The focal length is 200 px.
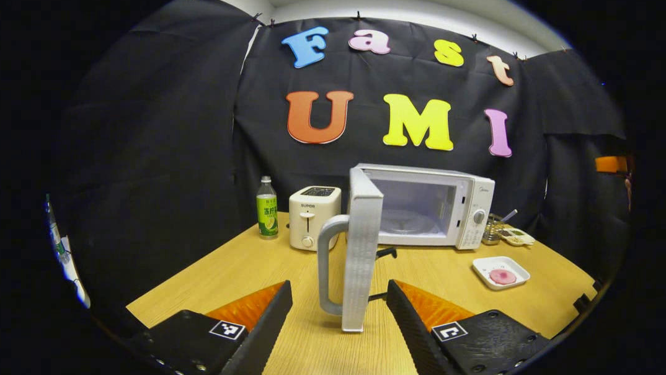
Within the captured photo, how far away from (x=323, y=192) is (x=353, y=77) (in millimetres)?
694

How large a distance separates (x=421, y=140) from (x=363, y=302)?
2.718ft

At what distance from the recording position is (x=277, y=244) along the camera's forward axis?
1.737 feet

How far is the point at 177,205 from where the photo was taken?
600 millimetres

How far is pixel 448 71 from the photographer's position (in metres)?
0.75

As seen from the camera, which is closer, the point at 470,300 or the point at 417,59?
the point at 470,300

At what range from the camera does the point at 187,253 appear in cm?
62.6

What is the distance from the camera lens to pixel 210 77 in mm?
638

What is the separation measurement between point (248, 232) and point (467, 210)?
0.66m

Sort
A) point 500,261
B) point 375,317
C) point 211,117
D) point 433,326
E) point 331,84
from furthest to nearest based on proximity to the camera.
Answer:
point 331,84, point 211,117, point 500,261, point 375,317, point 433,326

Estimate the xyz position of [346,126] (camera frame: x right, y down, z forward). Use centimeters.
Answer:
(5.9, -31.3, 85.2)

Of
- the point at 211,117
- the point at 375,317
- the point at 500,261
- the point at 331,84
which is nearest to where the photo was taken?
the point at 375,317

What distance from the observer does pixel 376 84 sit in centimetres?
82.3

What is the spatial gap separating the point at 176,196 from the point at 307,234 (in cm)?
57.2

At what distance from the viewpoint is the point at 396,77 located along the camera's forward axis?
0.81 meters

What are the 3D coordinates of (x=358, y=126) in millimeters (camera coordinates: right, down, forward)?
(112, -313, 848)

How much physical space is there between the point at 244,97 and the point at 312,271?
958 millimetres

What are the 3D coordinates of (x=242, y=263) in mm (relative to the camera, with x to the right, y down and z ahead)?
(-219, 201, 407)

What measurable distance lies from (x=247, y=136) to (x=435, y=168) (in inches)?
35.58

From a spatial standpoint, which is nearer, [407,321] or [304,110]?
[407,321]

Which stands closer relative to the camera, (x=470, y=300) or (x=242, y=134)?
(x=470, y=300)

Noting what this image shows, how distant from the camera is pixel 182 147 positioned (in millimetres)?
603

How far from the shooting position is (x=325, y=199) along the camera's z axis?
1.613ft
